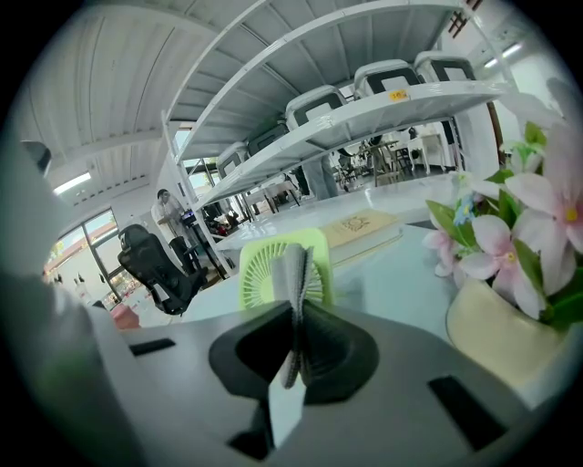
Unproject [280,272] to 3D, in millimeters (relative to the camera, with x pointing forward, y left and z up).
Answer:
(112, 14, -34)

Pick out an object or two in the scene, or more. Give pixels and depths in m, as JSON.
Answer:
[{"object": "grey cloth", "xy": [292, 284], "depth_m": 0.100}, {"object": "fan", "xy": [263, 274], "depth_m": 0.160}]

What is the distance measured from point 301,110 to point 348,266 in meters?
0.721

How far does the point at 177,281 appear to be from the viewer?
2.989 ft

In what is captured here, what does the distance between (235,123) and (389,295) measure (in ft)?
4.061

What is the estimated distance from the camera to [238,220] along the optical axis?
15.242 ft

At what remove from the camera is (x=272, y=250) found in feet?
0.542

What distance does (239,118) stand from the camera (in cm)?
75.5

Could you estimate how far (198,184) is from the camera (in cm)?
390.0

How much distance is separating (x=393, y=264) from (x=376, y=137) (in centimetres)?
103.0

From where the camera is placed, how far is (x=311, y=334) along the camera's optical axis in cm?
8.2

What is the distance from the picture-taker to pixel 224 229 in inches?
162.00

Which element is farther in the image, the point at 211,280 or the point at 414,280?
the point at 211,280

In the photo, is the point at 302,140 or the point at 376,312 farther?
the point at 302,140

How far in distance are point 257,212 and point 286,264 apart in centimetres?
459.3

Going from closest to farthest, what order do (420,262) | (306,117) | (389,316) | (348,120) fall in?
(389,316) → (420,262) → (348,120) → (306,117)

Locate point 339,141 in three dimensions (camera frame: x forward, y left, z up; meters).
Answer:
(0.835, -0.296, 0.627)

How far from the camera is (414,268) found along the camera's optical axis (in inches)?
7.17
